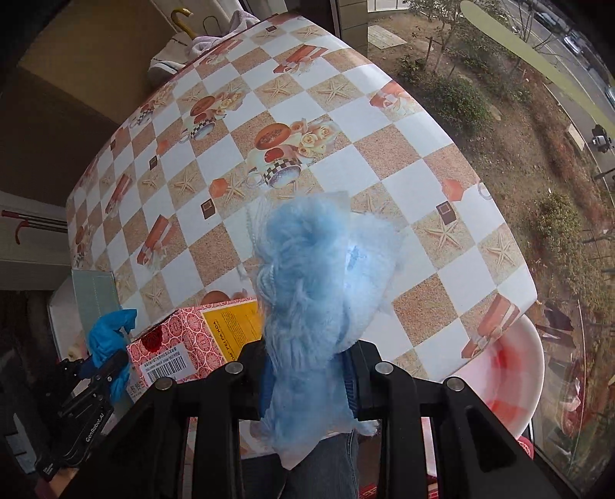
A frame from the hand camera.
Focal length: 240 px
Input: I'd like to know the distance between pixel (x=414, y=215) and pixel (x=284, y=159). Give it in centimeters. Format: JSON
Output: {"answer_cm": 18}
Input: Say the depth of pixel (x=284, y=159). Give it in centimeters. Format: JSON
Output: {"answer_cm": 29}
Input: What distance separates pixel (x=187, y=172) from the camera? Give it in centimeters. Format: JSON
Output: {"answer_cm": 31}
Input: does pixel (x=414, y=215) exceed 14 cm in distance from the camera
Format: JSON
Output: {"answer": true}
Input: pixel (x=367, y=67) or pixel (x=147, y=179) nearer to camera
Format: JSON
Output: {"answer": "pixel (x=367, y=67)"}
